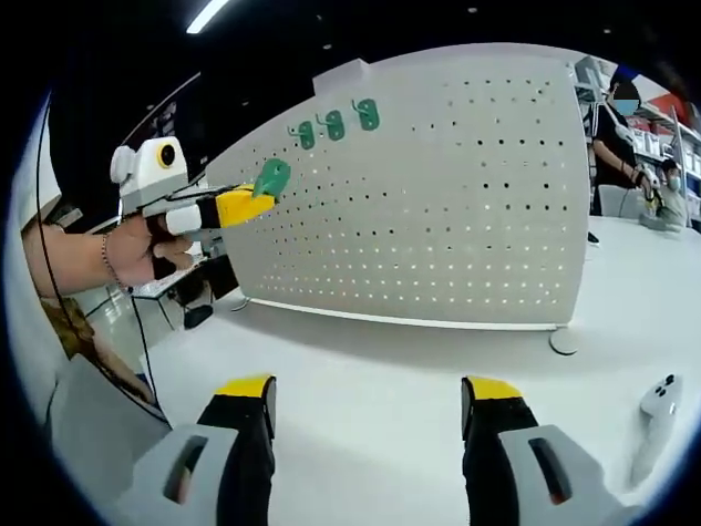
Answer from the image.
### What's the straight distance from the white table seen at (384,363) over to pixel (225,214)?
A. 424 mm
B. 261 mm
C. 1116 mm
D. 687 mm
B. 261 mm

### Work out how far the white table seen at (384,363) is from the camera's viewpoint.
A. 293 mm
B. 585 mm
A. 293 mm

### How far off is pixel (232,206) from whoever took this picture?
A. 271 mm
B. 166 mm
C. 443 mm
B. 166 mm

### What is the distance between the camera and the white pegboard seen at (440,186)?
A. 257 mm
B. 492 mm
A. 257 mm

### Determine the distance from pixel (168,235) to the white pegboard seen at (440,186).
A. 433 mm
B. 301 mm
B. 301 mm

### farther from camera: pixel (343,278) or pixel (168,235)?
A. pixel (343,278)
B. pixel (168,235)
A. pixel (343,278)

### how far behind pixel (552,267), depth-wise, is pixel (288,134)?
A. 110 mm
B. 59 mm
A. 110 mm

